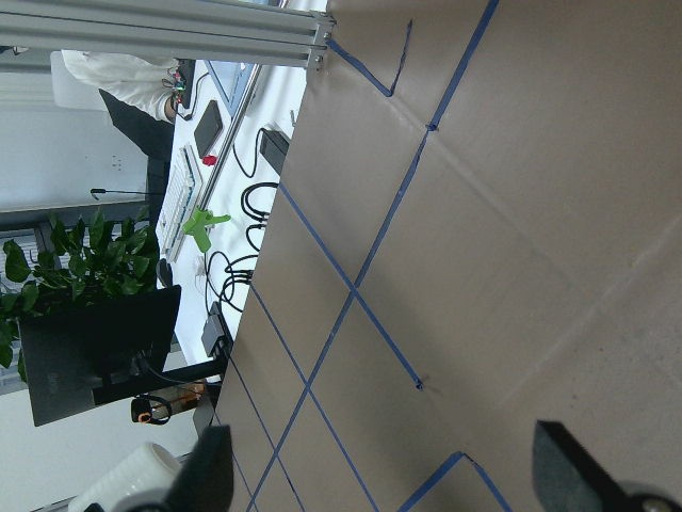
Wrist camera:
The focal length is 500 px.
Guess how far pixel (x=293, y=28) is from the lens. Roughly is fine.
Around 58 centimeters

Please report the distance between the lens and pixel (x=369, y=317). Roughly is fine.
Around 65 centimeters

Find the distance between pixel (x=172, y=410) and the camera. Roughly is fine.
Around 140 centimeters

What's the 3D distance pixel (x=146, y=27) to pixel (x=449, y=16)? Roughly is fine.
Around 30 centimeters

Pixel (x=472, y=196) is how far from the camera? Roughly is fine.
Around 48 centimeters

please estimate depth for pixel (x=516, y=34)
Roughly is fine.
Around 42 centimeters

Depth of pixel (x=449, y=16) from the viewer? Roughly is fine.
Around 47 centimeters

